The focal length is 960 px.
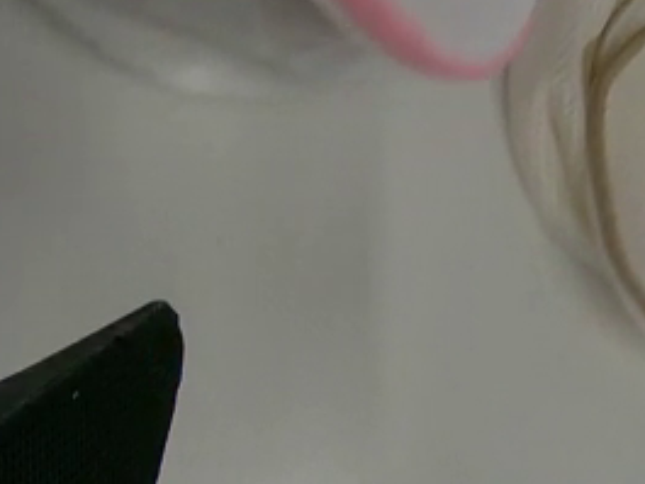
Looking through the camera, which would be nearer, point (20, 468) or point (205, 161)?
point (20, 468)

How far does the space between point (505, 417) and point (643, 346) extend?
88 millimetres

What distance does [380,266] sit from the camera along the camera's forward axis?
32.7 centimetres

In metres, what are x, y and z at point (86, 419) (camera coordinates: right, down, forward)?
(-0.028, 0.021, 0.120)

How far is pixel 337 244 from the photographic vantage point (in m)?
0.32

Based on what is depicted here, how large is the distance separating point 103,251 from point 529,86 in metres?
0.18

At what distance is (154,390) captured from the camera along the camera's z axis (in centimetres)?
14.3

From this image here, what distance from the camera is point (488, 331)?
13.81 inches

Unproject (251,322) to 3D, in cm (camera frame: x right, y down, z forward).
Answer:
(-2.0, 2.4, 29.7)

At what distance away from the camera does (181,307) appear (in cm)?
28.5

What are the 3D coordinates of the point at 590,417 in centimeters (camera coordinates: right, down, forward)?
(10.8, 7.1, 37.7)

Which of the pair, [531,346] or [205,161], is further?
[531,346]

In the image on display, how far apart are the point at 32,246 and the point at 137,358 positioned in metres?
0.14

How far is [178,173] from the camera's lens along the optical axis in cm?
29.0

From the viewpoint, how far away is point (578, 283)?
1.248 ft

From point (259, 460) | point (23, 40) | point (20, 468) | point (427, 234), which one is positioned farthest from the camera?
point (427, 234)

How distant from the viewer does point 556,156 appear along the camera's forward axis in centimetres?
36.6

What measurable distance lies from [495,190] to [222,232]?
0.12 m

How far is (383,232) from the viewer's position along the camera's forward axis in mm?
329

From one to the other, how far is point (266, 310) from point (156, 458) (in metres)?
0.16

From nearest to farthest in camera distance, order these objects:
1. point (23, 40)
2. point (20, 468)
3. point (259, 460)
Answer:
point (20, 468)
point (23, 40)
point (259, 460)

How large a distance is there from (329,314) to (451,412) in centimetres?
6.1

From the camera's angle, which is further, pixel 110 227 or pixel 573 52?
pixel 573 52
